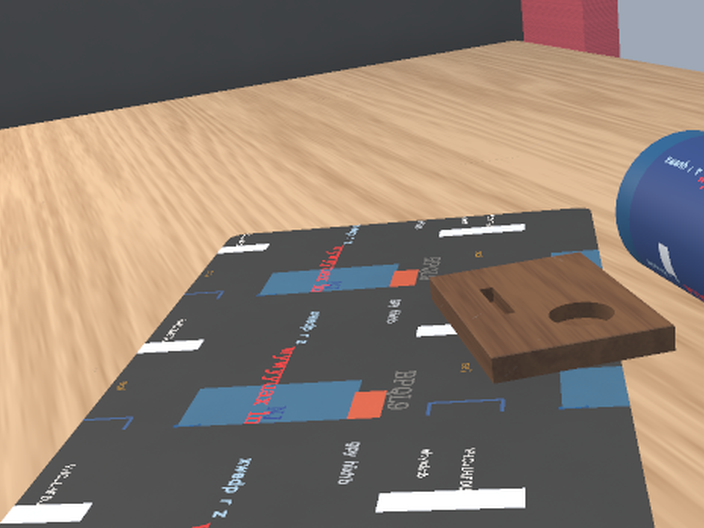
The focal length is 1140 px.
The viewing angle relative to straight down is 72°.
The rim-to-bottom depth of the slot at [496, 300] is 0.007 m.
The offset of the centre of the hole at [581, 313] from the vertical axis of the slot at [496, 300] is 0.043 m.
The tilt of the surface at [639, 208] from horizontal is 75°.
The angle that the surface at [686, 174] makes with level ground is 39°.
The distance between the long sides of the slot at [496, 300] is 0.007 m.
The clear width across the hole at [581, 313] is 0.028 m.
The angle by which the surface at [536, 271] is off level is 0°.
